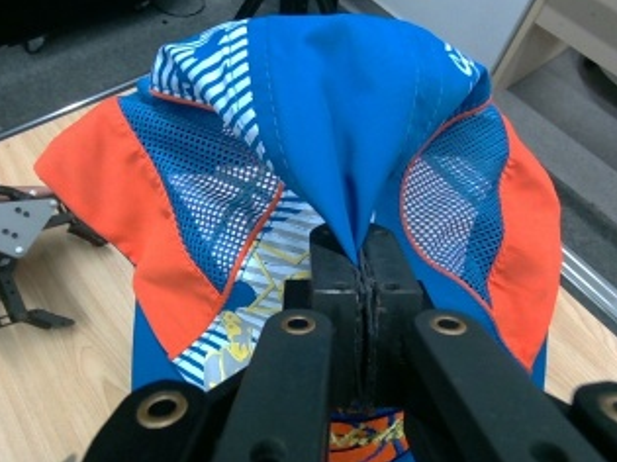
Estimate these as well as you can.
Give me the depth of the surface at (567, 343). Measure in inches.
Approximately 18.7 in.
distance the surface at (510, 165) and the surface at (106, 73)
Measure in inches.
Approximately 63.8 in.
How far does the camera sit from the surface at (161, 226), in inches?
Approximately 5.2 in.
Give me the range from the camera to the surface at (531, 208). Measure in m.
Approximately 0.131 m.
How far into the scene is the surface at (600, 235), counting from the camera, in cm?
Approximately 130.0 cm.
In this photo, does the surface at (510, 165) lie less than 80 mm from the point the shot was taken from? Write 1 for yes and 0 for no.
0
